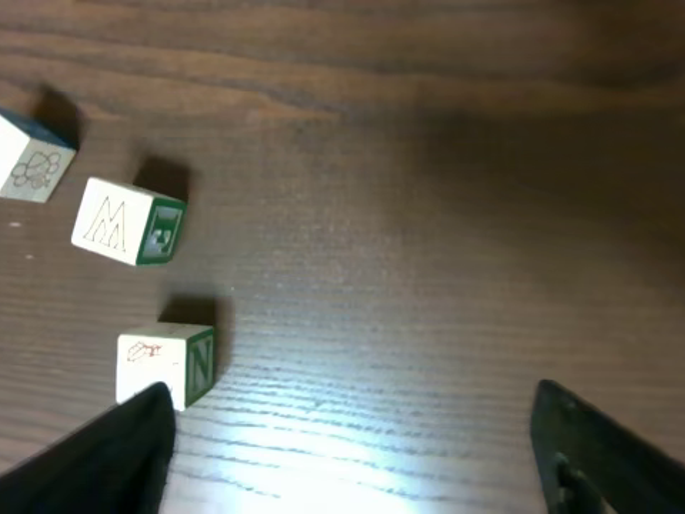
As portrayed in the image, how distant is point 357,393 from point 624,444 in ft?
0.476

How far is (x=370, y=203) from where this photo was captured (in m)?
0.204

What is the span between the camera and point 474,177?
0.198 metres

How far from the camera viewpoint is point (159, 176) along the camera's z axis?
0.218m

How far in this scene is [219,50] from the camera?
0.213m

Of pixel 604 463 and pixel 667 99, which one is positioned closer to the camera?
pixel 604 463

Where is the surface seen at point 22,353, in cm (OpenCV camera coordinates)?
(-16.0, 4.8, 23.0)

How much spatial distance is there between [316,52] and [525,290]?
0.139 meters

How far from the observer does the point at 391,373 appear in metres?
0.204

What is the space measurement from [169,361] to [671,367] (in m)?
0.205

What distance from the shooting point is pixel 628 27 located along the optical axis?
0.188 m

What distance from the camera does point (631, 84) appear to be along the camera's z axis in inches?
7.42

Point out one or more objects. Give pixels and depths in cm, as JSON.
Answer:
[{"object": "faint-print block", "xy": [14, 150], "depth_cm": 19.5}, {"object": "zigzag block", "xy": [127, 226], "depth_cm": 18.8}]

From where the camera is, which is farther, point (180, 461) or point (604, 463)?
point (180, 461)

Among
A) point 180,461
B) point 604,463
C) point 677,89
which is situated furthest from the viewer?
point 180,461

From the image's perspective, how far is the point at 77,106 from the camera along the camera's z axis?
0.223m

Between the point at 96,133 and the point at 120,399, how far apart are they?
0.411ft

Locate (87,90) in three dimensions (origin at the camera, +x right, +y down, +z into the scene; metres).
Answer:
(-0.123, -0.080, 0.223)
